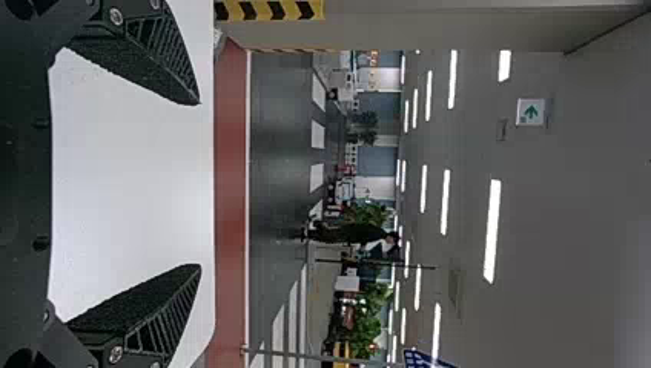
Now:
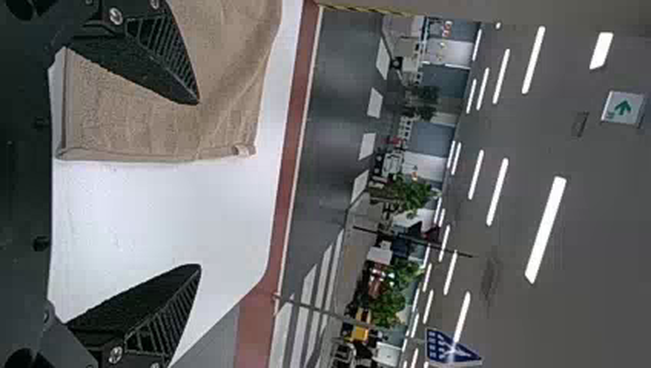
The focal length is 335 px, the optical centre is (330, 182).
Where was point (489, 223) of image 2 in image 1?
[443, 232]
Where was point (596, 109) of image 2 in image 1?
[511, 116]
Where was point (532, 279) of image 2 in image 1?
[490, 280]
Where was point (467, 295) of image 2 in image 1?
[437, 306]
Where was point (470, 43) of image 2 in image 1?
[397, 69]
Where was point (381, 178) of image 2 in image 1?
[336, 206]
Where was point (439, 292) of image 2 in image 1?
[411, 308]
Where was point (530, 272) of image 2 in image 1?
[488, 273]
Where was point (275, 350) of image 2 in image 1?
out of view
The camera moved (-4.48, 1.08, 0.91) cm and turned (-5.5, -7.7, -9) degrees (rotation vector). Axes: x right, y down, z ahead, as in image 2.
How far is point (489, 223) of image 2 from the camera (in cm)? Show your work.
In image 1: (443, 232)
Lens distortion: small
Corrected for the turn = (443, 232) rotated by (5.5, 7.7, 9) degrees = (487, 223)
Parallax in x = 487 - 489 = -2 px, too small to triangulate
Depth ≈ 620.8 cm
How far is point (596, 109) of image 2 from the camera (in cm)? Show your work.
In image 1: (511, 116)
Lens distortion: small
Corrected for the turn = (511, 116) rotated by (5.5, 7.7, 9) degrees = (591, 111)
Parallax in x = 591 - 596 = -5 px, too small to triangulate
Depth ≈ 326.9 cm
